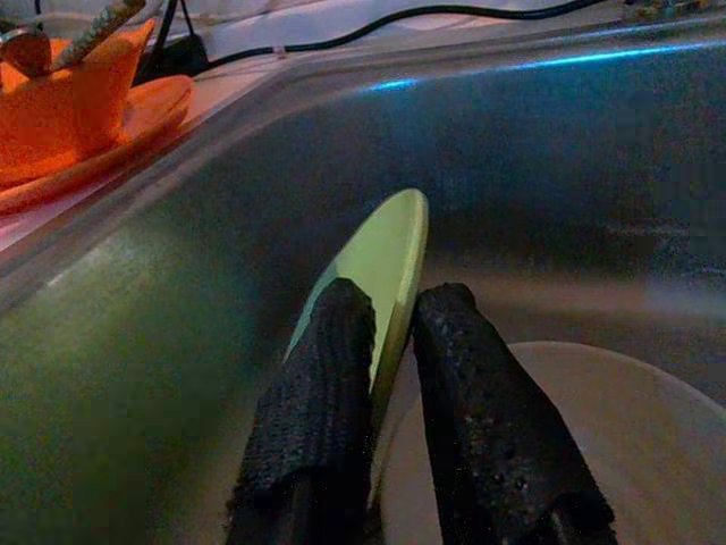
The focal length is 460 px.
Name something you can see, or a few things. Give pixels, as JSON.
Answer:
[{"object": "green plate", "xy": [393, 244]}, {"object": "pale dish", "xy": [583, 443]}]

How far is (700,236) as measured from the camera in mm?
256

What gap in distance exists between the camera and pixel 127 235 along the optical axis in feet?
0.72

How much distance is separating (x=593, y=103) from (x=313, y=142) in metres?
0.16

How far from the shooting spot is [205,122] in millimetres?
288

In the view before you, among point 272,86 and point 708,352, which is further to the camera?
point 272,86

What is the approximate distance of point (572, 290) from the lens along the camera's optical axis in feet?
1.01

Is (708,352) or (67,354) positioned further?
(708,352)

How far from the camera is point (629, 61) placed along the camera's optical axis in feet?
0.73

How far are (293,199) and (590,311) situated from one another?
0.685 ft

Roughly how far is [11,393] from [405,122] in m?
0.24

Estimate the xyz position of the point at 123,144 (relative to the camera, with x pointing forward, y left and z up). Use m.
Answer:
(0.264, 0.141, 0.074)

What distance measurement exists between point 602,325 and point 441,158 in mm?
150

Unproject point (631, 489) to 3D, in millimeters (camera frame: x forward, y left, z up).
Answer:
(222, -132, -108)

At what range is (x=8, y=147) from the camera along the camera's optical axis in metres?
0.25

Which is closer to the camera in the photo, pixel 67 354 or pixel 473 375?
pixel 473 375

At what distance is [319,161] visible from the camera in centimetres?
29.0

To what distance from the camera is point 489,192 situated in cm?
29.2
